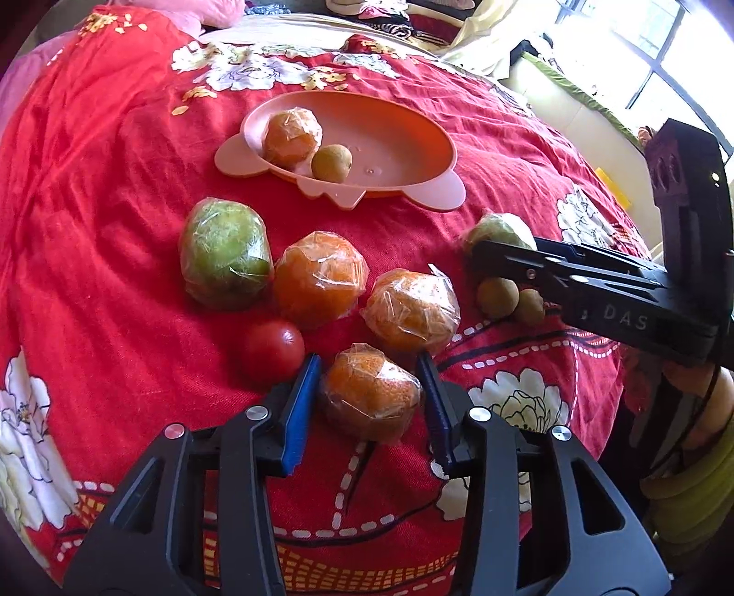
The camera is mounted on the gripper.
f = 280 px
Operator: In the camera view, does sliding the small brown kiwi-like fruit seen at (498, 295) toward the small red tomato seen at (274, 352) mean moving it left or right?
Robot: left
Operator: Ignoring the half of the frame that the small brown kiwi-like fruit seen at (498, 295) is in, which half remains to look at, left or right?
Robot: left
